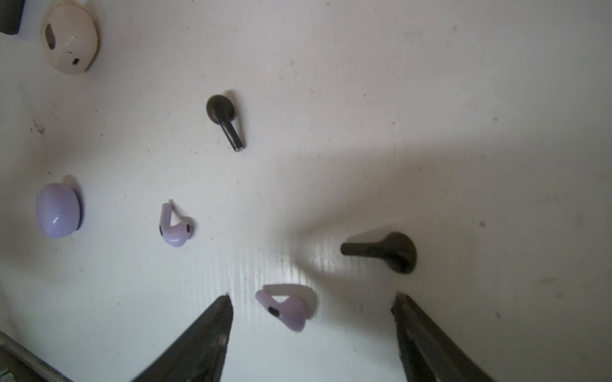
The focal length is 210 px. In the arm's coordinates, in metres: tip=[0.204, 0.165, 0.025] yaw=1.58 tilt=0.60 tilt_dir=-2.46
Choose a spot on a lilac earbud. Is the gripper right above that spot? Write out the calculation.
Lilac earbud: pixel (284, 307)
Spot straight below the gripper: (325, 287)
Offset right in the picture ≈ -0.018 m
Offset up in the picture ≈ -0.009 m
Picture right, in the arm's axes = (cos(yaw), sin(yaw)) = (cos(1.58), sin(1.58)) = (-0.009, 1.000)
Picture up, in the arm's axes = (-sin(yaw), cos(yaw)) = (-1.000, -0.009)
Move = offset right · picture right + offset up · picture up = -0.018 · (-0.009, 1.000) + (-0.009) · (-1.000, -0.009) = (0.009, -0.018) m
New position = tip + move = (0.204, 0.165) + (0.009, -0.018) = (0.213, 0.147) m
Distance to move = √(0.009² + (-0.018)²) = 0.02012 m
Lined up (within 0.02 m)? 0.02012 ≥ 0.02, so no
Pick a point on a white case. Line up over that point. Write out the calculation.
White case: pixel (69, 40)
Spot straight below the gripper: (325, 287)
Offset right in the picture ≈ -0.207 m
Offset up in the picture ≈ 0.158 m
Picture right, in the arm's axes = (cos(yaw), sin(yaw)) = (cos(1.58), sin(1.58)) = (-0.009, 1.000)
Picture up, in the arm's axes = (-sin(yaw), cos(yaw)) = (-1.000, -0.009)
Move = offset right · picture right + offset up · picture up = -0.207 · (-0.009, 1.000) + 0.158 · (-1.000, -0.009) = (-0.156, -0.208) m
New position = tip + move = (0.204, 0.165) + (-0.156, -0.208) = (0.048, -0.043) m
Distance to move = √((-0.156)² + (-0.208)²) = 0.260 m
Lined up to begin with (within 0.02 m)? 0.260 ≥ 0.02, so no
